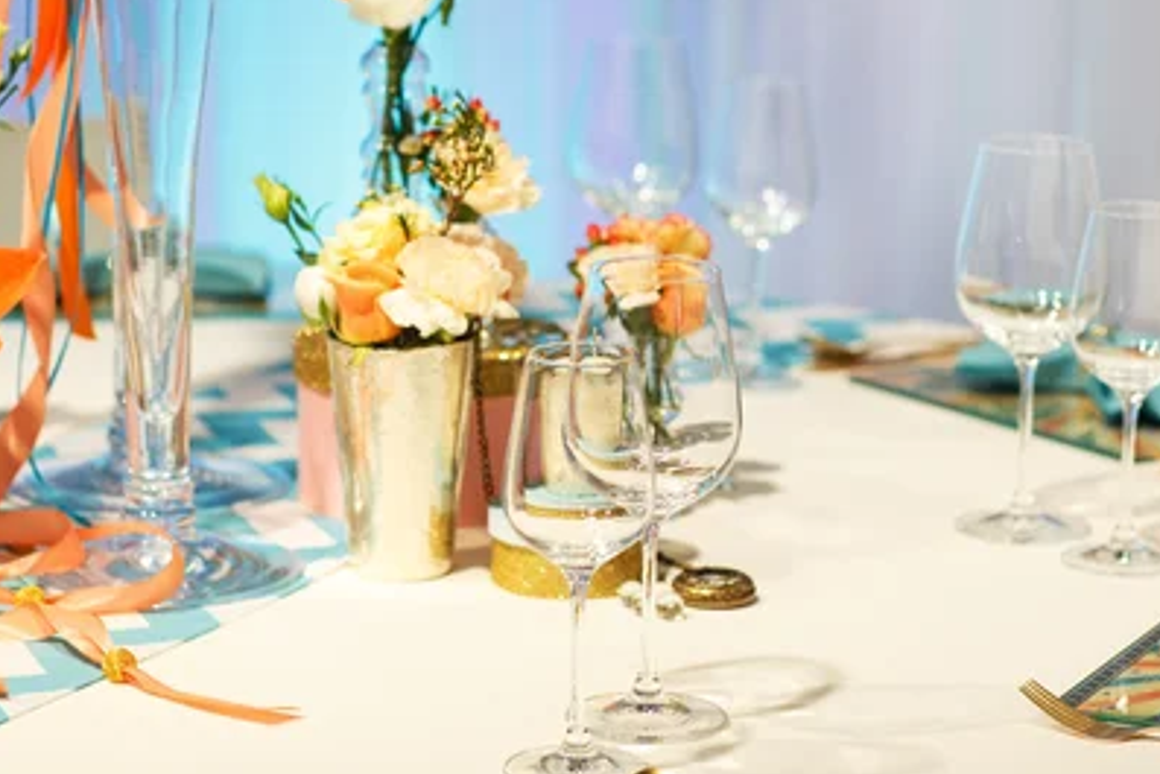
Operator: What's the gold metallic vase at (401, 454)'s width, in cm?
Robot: About 6.6 centimetres, judging by the image.
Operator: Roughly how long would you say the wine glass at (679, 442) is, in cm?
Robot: Approximately 21.7 centimetres.
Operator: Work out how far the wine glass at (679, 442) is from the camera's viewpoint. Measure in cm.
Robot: The camera is 141.8 centimetres from the wine glass at (679, 442).
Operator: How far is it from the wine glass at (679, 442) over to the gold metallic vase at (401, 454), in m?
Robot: Close to 0.275 metres.
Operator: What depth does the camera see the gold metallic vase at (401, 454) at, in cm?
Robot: The depth is 165.2 centimetres.
